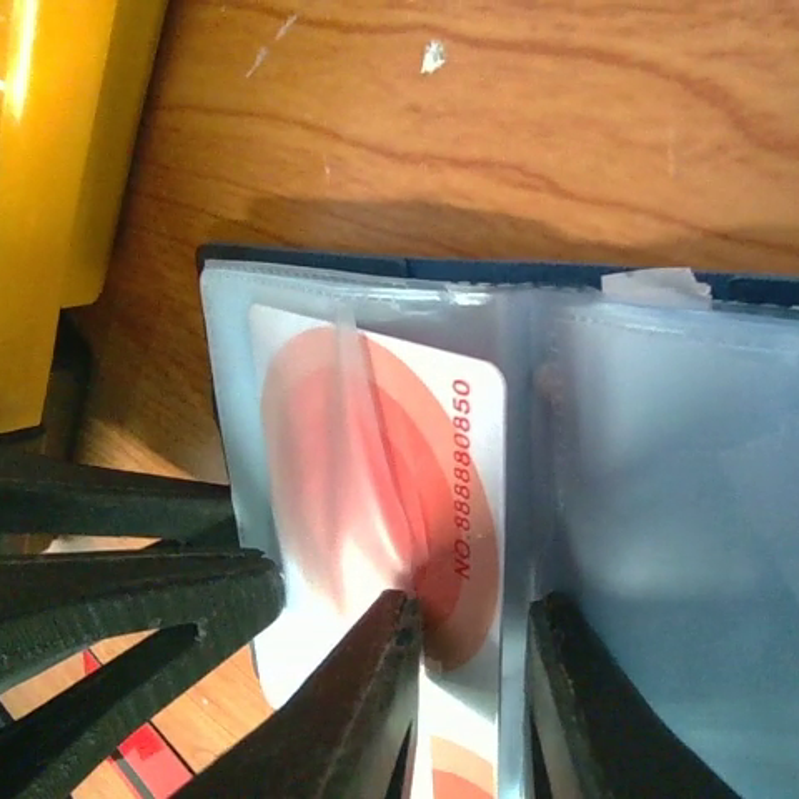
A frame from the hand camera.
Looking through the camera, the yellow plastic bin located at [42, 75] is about 3.5 inches away.
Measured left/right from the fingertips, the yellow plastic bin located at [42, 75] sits 2.4 inches to the left.
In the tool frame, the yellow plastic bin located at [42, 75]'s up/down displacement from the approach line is 2.8 inches up.
